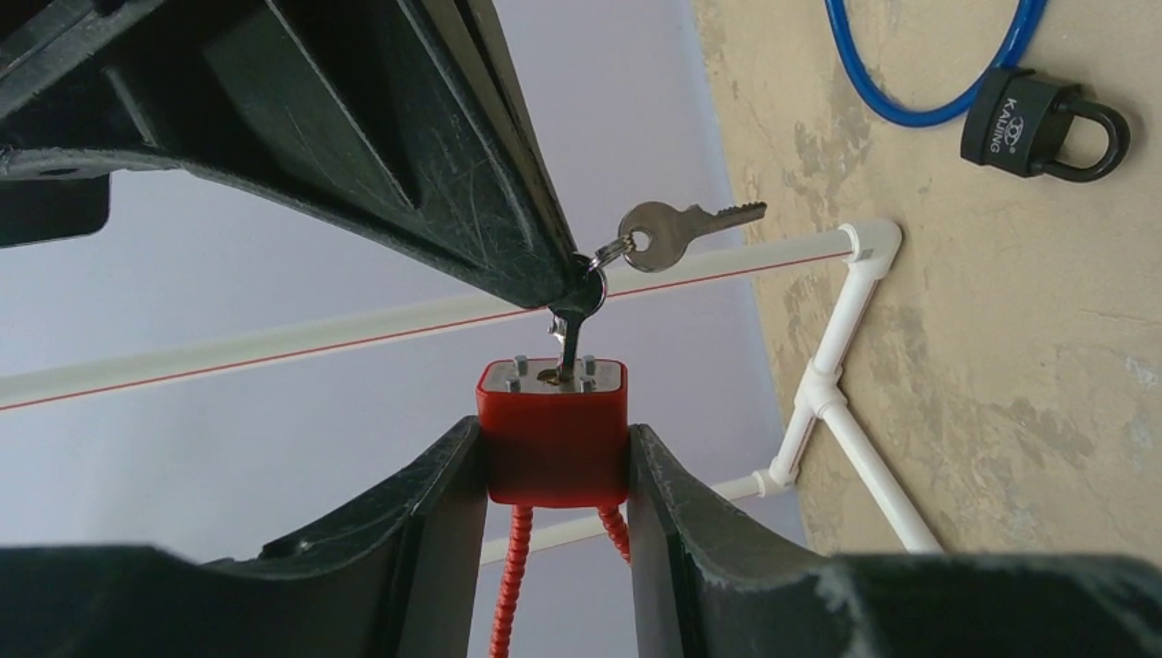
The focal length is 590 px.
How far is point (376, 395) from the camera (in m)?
0.723
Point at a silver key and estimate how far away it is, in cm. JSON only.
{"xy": [672, 226], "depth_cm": 12.4}
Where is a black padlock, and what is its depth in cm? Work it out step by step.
Location: (1027, 106)
Edge pixels: (970, 107), (1126, 151)
Span in the image = sqrt((1126 - 970)^2 + (151 - 107)^2) = 162 px
Real span ≈ 8.6 cm
Distance from the camera = focal length * real span / span in the image = 590 * 8.6 / 162 = 31.3 cm
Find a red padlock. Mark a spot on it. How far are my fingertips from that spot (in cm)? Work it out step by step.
Where the fingertips would meet: pixel (558, 431), depth ≈ 14.8 cm
Red padlock: pixel (554, 425), depth ≈ 12.6 cm
Ahead = object depth - fingertip depth = 12.6 - 14.8 = -2.2 cm
Right of the fingertips ≈ 0.0 cm
Down from the fingertips ≈ -0.5 cm
Total distance = sqrt(ahead^2 + right^2 + down^2) = sqrt((-2.2)^2 + 0.0^2 + (-0.5)^2) = 2.3 cm
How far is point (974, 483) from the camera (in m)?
0.455
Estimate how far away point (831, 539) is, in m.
0.690
